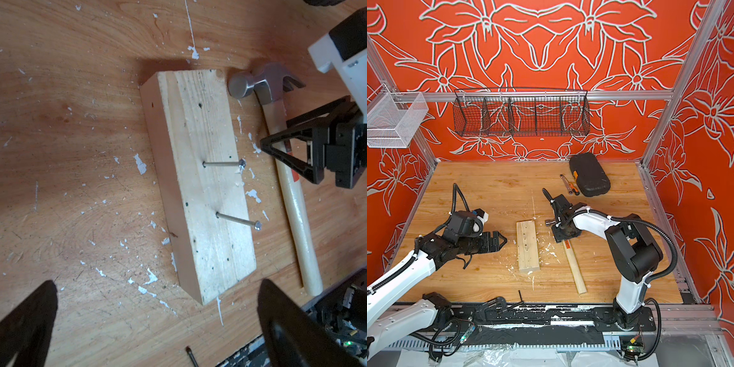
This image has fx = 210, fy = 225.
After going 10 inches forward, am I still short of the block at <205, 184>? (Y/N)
N
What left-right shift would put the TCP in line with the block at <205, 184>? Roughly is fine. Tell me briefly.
For the block at <205, 184>: 2 inches right.
